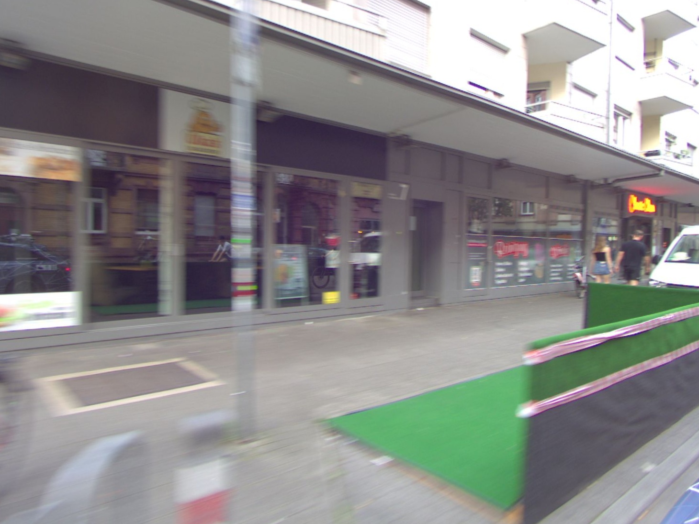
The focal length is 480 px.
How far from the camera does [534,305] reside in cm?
1125

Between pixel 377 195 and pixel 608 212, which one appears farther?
pixel 608 212

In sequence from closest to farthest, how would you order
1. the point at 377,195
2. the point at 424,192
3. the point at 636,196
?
the point at 377,195 → the point at 424,192 → the point at 636,196

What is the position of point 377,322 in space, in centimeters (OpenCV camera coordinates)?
(49, 101, 830)

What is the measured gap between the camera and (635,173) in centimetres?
1486

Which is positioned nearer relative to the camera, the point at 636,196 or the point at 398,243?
the point at 398,243

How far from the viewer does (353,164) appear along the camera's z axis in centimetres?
850

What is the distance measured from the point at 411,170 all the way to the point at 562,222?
850 centimetres

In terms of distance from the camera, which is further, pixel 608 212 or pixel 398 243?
pixel 608 212

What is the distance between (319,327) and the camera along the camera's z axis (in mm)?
7617

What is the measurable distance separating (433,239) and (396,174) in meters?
2.07

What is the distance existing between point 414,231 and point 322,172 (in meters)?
3.91

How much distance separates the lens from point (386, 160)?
909 centimetres

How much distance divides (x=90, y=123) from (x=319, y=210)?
611 cm

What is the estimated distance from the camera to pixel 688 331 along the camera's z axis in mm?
4486

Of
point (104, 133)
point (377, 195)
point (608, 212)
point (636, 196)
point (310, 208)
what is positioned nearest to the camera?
point (104, 133)

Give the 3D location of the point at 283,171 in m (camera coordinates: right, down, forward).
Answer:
(-1.06, -1.40, 7.58)

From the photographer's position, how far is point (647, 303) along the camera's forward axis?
21.9ft

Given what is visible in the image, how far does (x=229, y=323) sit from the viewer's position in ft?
23.0

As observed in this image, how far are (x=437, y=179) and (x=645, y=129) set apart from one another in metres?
13.0

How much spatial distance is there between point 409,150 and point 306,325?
13.5 ft

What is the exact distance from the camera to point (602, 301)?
7.13 m

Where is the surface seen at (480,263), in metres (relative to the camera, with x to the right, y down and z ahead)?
(3.10, 0.03, 11.47)
